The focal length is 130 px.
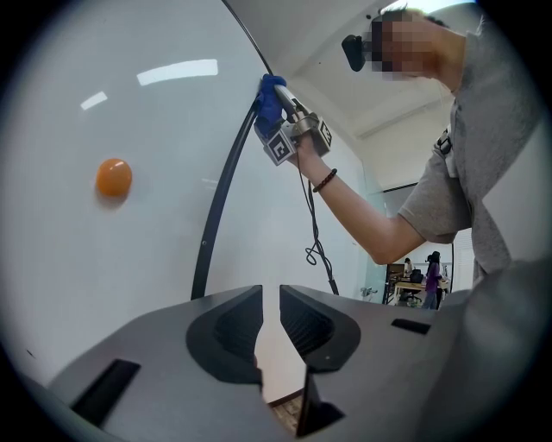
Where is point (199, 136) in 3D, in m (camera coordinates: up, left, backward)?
(0.392, 0.350, -0.486)

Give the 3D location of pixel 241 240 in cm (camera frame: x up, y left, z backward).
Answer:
(-8.0, 14.4, -54.4)

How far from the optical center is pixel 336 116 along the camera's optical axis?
5.281ft

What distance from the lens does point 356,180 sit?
1238 millimetres

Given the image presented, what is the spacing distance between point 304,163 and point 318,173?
3.9 cm

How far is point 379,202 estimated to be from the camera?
158.4 cm

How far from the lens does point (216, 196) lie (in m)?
0.166

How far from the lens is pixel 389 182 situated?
1.595 metres

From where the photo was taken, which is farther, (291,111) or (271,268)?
(271,268)

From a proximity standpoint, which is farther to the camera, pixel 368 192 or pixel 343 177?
pixel 368 192

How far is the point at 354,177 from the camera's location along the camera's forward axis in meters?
1.233

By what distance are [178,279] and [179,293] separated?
0.059 m

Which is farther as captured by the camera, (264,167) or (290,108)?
(264,167)

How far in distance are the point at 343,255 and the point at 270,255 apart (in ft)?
2.154

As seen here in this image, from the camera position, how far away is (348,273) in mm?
955

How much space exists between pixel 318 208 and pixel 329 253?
0.319 meters

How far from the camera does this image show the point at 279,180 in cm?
69.0
